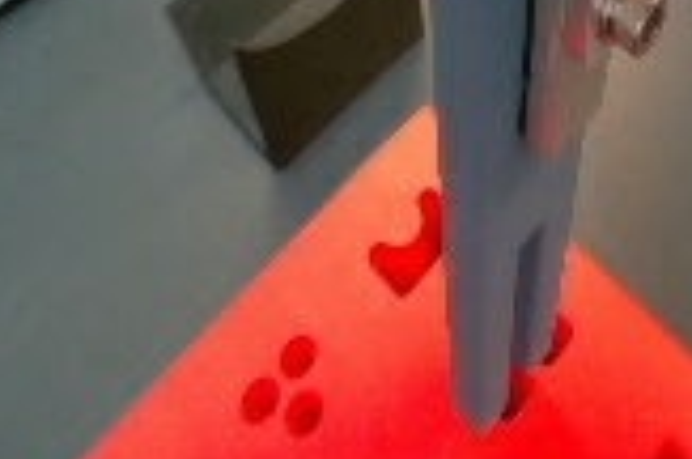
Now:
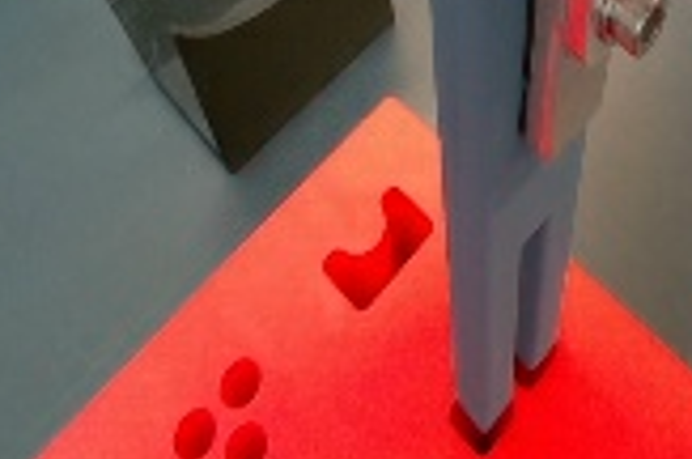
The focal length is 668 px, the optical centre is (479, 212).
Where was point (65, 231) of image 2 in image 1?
[130, 220]
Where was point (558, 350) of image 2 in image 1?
[572, 334]
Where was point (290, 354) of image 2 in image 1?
[341, 333]
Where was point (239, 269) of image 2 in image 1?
[295, 258]
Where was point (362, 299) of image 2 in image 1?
[403, 286]
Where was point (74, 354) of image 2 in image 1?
[141, 331]
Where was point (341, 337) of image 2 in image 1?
[385, 319]
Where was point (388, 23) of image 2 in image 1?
[418, 37]
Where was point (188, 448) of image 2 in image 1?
[255, 411]
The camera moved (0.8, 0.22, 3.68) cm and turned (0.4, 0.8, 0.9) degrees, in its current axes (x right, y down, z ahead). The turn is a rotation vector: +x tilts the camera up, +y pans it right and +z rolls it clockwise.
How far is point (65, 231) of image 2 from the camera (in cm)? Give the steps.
Same point in image 1: (130, 220)
Lens distortion: small
Without the rotation = (130, 220) rotated by (-0.4, -0.8, -0.9) degrees = (118, 230)
Shift in x = 118 - 65 = 53 px
Pixels from centre = 118 - 479 = -361 px
Depth = (focal length * move right - pixels from centre * move ahead) / shift = (668 * 0.8 - (-361) * 3.68) / 53 = (534.4 - (-1328.48)) / 53 = 1862.88 / 53 = 35.1 cm
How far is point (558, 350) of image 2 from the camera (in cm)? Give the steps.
Same point in image 1: (572, 334)
Lens distortion: small, but non-square pixels can throw off triangulation
Depth ~ 24.6 cm
